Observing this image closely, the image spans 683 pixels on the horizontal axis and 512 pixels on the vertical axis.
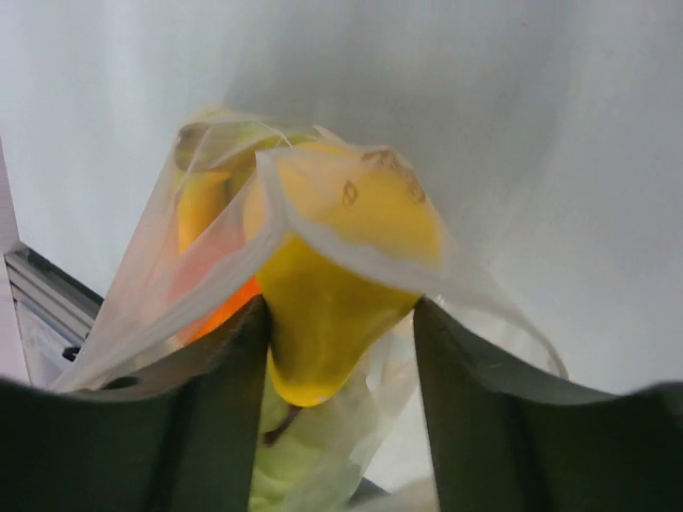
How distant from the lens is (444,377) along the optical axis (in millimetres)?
103

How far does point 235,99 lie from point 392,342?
0.187 m

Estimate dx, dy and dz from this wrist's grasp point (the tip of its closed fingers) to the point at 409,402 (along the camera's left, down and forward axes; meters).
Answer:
(-0.041, 0.075, 0.116)

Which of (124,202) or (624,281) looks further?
(124,202)

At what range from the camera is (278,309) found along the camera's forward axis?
0.138 m

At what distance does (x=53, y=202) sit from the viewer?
45.2cm

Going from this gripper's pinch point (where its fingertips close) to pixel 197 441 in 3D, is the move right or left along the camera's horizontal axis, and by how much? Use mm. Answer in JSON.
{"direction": "left", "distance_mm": 26}

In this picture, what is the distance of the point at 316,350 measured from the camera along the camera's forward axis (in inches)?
5.50

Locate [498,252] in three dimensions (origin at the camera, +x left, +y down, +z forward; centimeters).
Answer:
(-7.6, -0.3, 20.8)

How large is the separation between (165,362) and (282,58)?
0.209 m

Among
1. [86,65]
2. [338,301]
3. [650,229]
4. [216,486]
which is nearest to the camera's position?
[216,486]

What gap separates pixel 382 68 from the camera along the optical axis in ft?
0.703

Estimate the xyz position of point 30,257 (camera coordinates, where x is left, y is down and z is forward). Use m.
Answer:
(0.425, -0.002, 0.555)

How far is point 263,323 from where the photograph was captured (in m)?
0.132

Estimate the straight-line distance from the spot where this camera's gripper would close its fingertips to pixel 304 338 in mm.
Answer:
19

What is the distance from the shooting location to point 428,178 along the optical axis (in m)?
0.218

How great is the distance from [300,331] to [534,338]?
0.133 meters

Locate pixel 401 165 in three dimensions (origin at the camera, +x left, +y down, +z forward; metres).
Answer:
(-0.029, -0.049, 0.218)

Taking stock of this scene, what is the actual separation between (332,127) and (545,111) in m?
0.113

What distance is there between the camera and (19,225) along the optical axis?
0.522 meters

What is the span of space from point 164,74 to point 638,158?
300mm

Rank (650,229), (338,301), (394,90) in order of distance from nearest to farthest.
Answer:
(338,301) < (650,229) < (394,90)

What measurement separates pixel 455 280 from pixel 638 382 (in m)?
0.095

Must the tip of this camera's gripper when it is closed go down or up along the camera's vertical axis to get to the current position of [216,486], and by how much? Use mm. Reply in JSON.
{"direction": "down", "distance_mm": 31}

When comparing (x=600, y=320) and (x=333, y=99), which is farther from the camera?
(x=333, y=99)

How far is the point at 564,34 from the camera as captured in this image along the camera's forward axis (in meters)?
0.169

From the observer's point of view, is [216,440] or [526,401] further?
[216,440]
